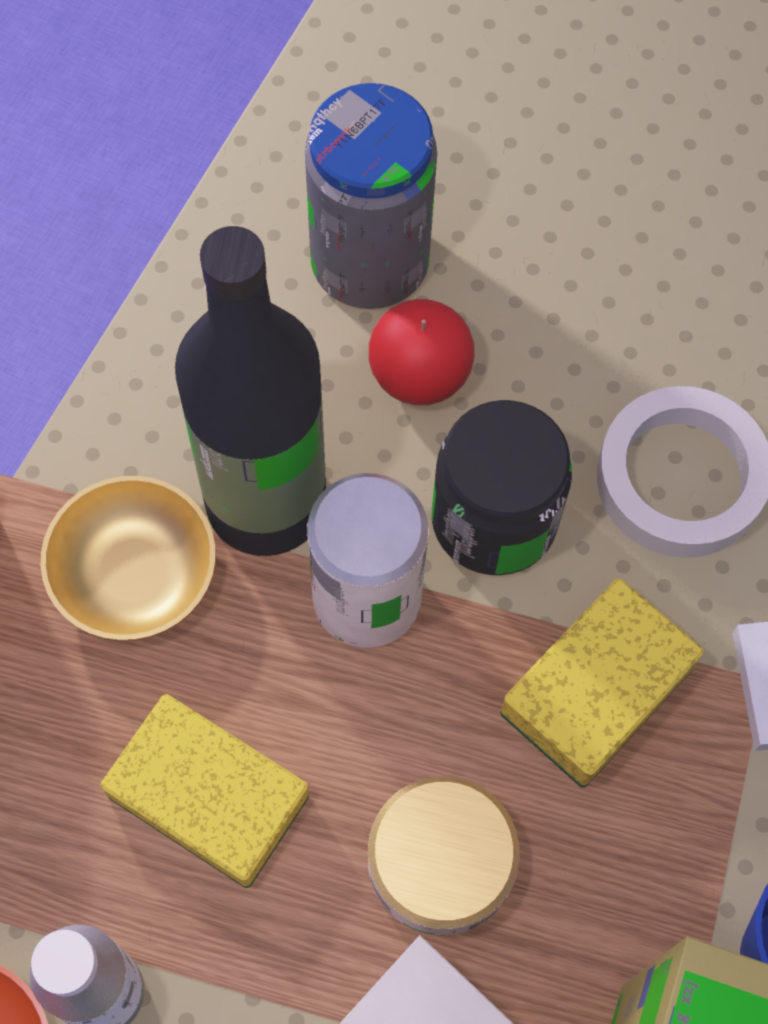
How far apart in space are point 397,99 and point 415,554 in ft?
0.905

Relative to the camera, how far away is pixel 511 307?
44.06 inches

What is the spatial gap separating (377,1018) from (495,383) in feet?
1.354

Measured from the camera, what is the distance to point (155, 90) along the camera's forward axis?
74.83 inches

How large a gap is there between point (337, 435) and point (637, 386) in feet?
0.642

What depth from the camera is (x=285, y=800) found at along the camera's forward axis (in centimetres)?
96.7

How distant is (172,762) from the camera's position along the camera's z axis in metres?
0.975

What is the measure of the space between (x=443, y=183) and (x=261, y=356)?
0.353 metres

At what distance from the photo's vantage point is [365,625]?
98.7 cm

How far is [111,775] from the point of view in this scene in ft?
3.187

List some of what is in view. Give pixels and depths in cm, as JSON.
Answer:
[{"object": "bowl", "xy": [128, 558], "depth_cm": 104.7}]

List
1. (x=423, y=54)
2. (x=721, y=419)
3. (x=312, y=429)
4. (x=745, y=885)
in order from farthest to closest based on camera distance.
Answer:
1. (x=423, y=54)
2. (x=721, y=419)
3. (x=745, y=885)
4. (x=312, y=429)

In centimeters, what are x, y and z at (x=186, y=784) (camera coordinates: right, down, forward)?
(-11.2, 15.5, 97.0)

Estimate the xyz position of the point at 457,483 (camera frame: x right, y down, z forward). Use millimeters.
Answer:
(42, -16, 967)

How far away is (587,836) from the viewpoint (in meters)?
0.992

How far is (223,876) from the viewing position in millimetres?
981

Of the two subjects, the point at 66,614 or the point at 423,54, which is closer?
the point at 66,614

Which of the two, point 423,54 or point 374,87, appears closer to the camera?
point 374,87
